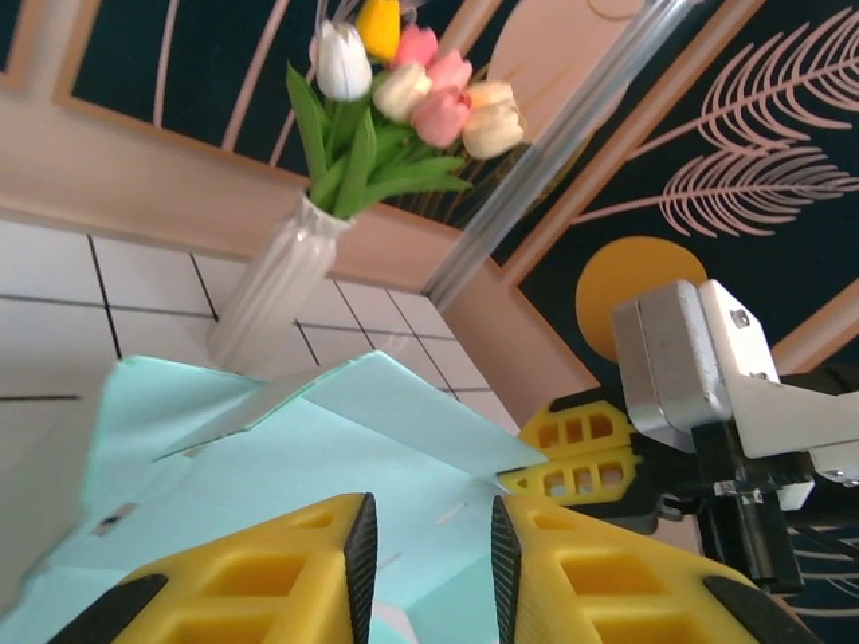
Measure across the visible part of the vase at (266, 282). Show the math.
Physical size: about 5.4 cm
Edges: (246, 272), (304, 302)
Size in the image = sqrt((304 - 246)^2 + (302 - 272)^2) = 65 px
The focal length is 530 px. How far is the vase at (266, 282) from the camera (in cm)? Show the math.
Depth = focal length * physical size / size in the image = 530 * 5.4 / 65 = 44.0 cm
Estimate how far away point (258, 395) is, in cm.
14.4
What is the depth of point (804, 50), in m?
0.608
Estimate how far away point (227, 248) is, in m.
0.644
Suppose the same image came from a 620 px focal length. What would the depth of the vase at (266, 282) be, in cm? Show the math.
Depth = focal length * physical size / size in the image = 620 * 5.4 / 65 = 51.5 cm
